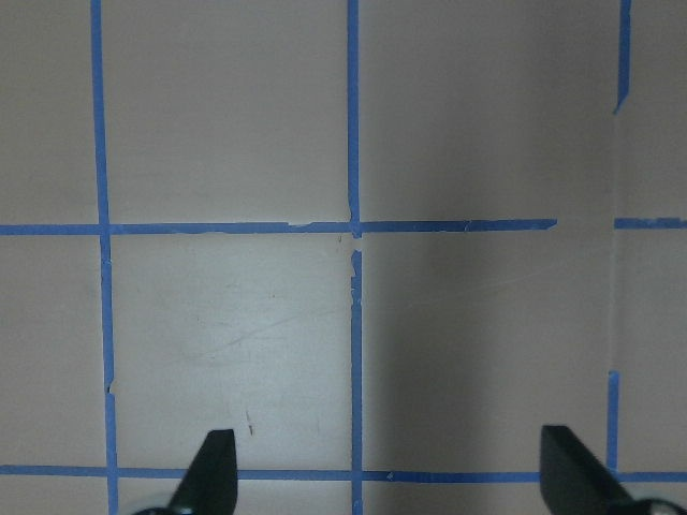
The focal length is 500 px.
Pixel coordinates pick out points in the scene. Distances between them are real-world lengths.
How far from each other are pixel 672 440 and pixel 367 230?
348 millimetres

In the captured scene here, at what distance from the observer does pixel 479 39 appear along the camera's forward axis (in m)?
0.449

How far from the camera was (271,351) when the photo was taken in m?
0.474

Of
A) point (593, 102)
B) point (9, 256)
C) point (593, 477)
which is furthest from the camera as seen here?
point (9, 256)

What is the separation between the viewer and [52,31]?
0.462 metres

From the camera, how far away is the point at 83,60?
1.519ft

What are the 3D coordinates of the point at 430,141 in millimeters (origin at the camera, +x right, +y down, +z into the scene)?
(78, -109, 456)

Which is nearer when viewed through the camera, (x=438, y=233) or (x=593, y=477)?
(x=593, y=477)

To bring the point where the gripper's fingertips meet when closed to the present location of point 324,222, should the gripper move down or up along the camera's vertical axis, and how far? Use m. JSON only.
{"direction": "up", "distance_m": 0.092}

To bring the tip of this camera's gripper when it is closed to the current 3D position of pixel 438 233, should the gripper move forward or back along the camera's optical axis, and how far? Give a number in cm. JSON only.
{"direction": "forward", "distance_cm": 30.1}

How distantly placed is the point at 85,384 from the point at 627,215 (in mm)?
536

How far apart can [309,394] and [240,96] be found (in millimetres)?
287

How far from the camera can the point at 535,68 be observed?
1.473ft

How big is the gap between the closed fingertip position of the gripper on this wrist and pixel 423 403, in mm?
327

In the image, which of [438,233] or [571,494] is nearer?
[571,494]

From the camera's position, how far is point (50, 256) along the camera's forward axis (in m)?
0.476

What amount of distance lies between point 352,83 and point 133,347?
1.064 ft

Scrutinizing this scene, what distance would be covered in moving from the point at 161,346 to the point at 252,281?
0.109 m

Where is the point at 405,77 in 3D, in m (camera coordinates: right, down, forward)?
(0.054, -0.166, 0.454)

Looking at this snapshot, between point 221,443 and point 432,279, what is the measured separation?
0.349 meters

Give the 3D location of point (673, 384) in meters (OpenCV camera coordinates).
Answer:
(0.305, 0.117, 0.462)

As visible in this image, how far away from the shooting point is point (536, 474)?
472mm

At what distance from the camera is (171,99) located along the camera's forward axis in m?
0.462

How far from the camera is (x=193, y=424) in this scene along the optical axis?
18.95 inches

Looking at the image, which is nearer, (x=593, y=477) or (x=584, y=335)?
(x=593, y=477)

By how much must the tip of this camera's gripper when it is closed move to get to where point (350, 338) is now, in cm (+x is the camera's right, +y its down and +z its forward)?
(-0.9, 1.7, 31.0)

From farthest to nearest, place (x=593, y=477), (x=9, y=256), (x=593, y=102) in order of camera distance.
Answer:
(x=9, y=256)
(x=593, y=102)
(x=593, y=477)
